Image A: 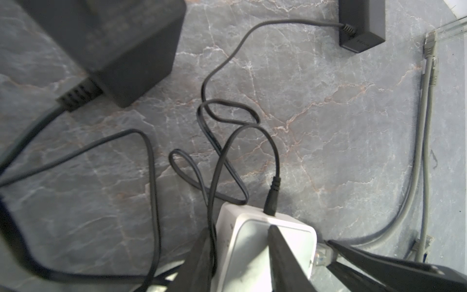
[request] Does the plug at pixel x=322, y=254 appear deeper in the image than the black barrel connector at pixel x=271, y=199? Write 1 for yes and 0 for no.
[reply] 1
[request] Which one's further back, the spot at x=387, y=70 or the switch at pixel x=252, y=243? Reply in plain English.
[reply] As for the spot at x=387, y=70 and the switch at pixel x=252, y=243, the farther away is the spot at x=387, y=70.
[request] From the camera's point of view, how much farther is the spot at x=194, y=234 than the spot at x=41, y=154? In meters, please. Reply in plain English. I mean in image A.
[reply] From the camera, the spot at x=194, y=234 is more distant than the spot at x=41, y=154 by 0.030 m.
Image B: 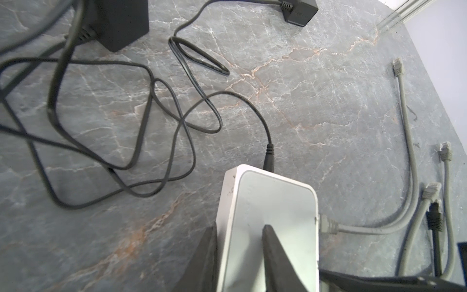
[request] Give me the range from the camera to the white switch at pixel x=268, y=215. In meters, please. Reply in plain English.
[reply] In camera coordinates, the white switch at pixel x=268, y=215 has a depth of 0.099 m.
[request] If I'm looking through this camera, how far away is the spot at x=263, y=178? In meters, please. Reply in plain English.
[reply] From the lens, the spot at x=263, y=178 is about 0.106 m away.
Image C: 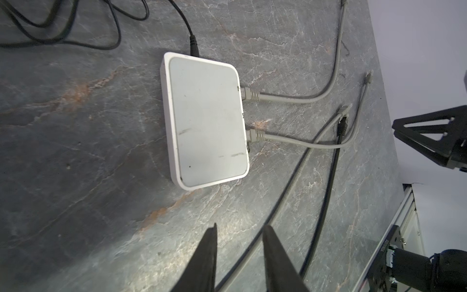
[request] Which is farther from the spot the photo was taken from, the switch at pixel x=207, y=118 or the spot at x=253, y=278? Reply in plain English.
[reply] Looking at the switch at pixel x=207, y=118 and the spot at x=253, y=278, the one further back is the spot at x=253, y=278.
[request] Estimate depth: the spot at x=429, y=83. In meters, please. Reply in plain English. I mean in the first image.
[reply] Seen from the camera, the spot at x=429, y=83 lies at a depth of 0.275 m.
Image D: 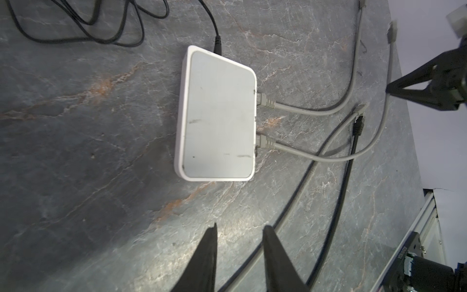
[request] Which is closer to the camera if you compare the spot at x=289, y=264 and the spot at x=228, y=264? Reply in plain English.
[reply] Between the spot at x=289, y=264 and the spot at x=228, y=264, the one more in the foreground is the spot at x=289, y=264.
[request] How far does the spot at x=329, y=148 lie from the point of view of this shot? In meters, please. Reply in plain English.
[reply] The spot at x=329, y=148 is at a depth of 0.257 m.
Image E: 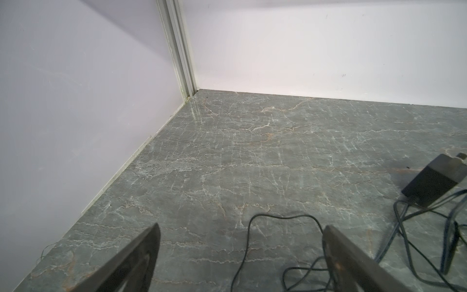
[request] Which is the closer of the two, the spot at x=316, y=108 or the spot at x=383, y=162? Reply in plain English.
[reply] Of the spot at x=316, y=108 and the spot at x=383, y=162, the one in front from the camera's view is the spot at x=383, y=162.
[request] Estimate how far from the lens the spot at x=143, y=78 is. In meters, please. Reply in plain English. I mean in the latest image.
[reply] The distance between the lens and the spot at x=143, y=78 is 0.347 m.
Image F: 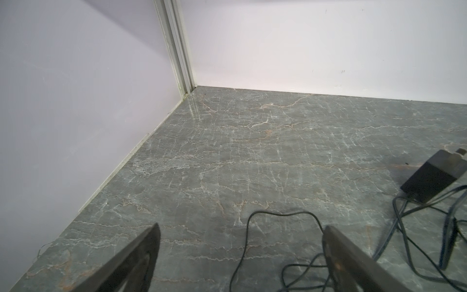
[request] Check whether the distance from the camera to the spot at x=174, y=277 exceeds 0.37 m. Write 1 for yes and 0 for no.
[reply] 0
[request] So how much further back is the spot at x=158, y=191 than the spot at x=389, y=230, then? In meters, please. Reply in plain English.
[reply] Seen from the camera, the spot at x=158, y=191 lies further off than the spot at x=389, y=230 by about 0.054 m.
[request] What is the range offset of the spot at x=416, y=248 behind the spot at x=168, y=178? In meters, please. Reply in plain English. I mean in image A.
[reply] The front-to-back separation from the spot at x=168, y=178 back to the spot at x=416, y=248 is 0.155 m.
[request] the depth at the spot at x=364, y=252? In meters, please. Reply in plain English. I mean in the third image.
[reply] The spot at x=364, y=252 appears at a camera distance of 0.326 m.
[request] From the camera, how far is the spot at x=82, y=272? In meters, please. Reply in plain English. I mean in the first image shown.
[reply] The spot at x=82, y=272 lies at roughly 0.076 m from the camera.
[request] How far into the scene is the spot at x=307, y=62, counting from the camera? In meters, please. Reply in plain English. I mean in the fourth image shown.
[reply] The distance from the camera to the spot at x=307, y=62 comes out to 0.248 m.
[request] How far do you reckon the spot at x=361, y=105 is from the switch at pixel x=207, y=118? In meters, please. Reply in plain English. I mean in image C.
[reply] The distance of the spot at x=361, y=105 from the switch at pixel x=207, y=118 is about 0.392 m.
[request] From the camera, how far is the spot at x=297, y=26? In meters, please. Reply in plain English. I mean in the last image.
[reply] Looking through the camera, the spot at x=297, y=26 is about 0.347 m away.
